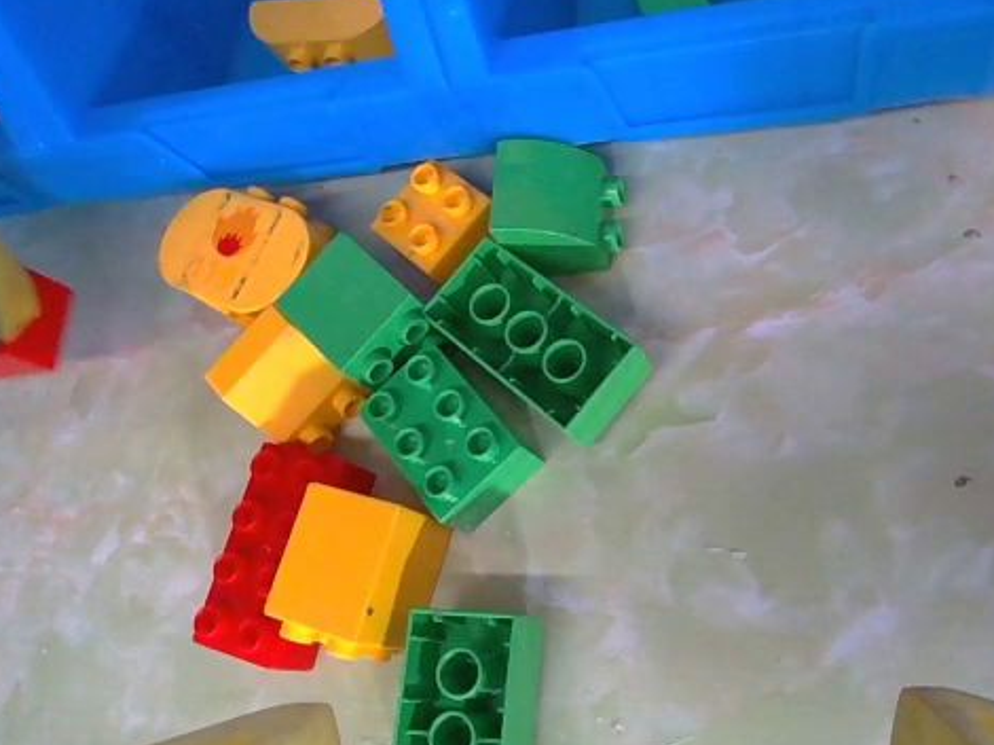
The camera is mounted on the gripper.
Q1. If this picture were rotated 90 degrees counterclockwise, which of the orange block at x=362, y=561 or the long green brick at x=447, y=439 would be further left?
A1. the long green brick

Q2. If rows were numbered upward starting from the bottom edge, which of the long green brick at x=447, y=439 or the orange block at x=362, y=561 would be in a lower-numbered row?
A2. the orange block

